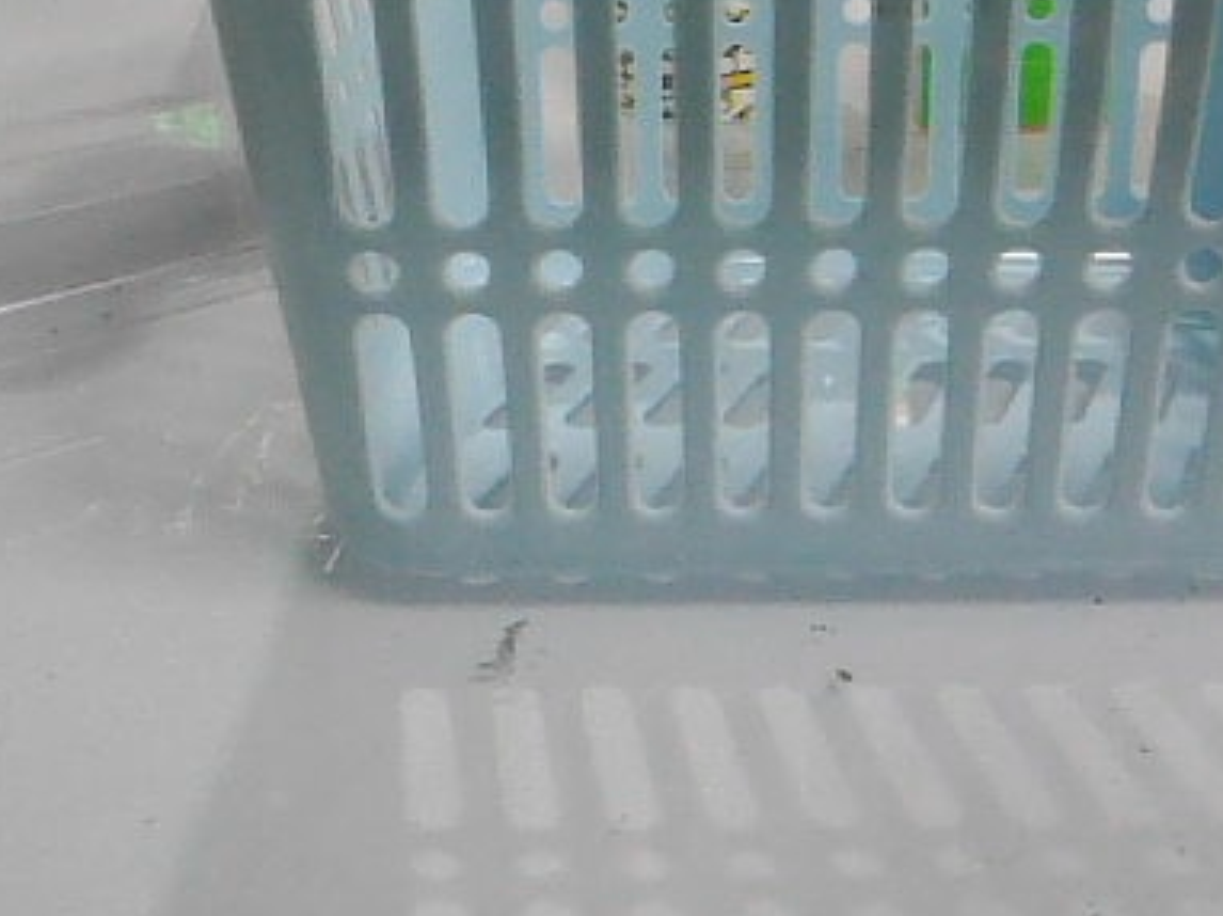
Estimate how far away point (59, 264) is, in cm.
53.3
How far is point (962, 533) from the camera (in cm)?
35.6
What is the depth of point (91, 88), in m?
0.700
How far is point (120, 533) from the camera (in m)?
0.395
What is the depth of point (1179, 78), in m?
0.305
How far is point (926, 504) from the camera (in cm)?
35.2
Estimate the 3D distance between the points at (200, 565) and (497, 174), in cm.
14.2
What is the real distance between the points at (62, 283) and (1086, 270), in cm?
35.6
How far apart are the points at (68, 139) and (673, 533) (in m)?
0.397
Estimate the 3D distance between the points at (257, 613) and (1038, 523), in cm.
18.2
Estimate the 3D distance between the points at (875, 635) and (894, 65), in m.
0.136
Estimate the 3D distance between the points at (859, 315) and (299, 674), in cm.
14.7
